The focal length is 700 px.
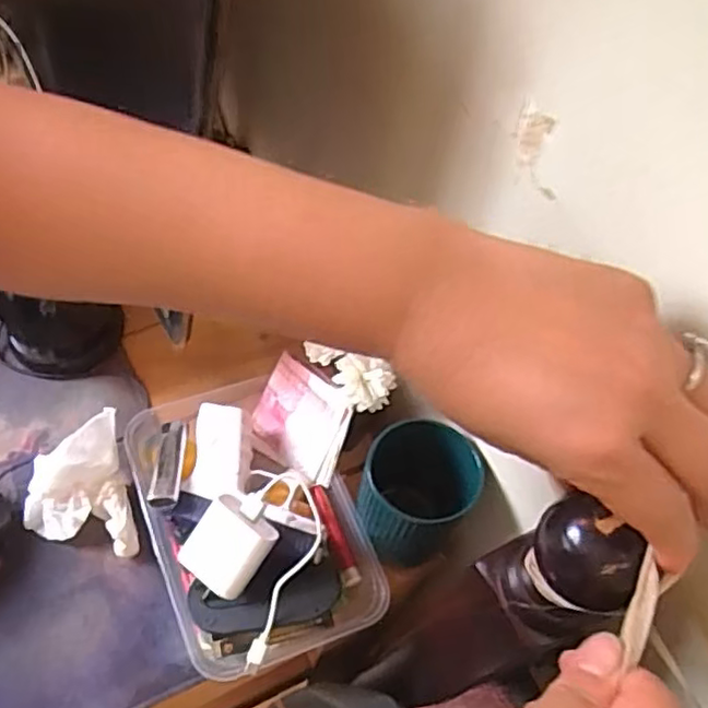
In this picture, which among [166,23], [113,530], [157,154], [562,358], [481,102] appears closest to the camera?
[562,358]

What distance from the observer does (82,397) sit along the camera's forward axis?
565 mm

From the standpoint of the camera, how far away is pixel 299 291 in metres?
0.255

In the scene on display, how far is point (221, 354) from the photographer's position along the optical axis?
61.1 cm

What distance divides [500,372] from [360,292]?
56 mm

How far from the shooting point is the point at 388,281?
251 mm

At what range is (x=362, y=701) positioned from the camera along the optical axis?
60.2 centimetres

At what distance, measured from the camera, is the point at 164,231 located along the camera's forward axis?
0.260 m

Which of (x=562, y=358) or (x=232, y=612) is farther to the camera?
(x=232, y=612)

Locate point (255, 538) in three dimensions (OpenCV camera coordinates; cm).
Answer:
(-6.3, 11.7, 43.2)

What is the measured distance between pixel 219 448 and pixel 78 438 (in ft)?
0.328

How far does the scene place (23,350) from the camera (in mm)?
575

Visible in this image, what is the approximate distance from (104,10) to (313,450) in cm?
51.5

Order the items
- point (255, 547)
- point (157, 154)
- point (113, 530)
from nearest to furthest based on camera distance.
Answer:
point (157, 154)
point (255, 547)
point (113, 530)

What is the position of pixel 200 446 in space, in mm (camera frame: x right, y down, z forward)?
(-113, 68, 504)

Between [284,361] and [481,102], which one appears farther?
[284,361]

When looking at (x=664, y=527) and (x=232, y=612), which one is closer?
(x=664, y=527)

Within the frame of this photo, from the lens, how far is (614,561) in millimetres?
274

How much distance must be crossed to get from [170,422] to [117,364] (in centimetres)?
9.9

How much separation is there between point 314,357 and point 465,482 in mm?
133

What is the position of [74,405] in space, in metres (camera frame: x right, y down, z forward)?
(-0.231, 0.043, 0.562)

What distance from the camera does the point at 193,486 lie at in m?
0.491

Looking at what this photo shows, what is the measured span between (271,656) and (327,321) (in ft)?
0.932
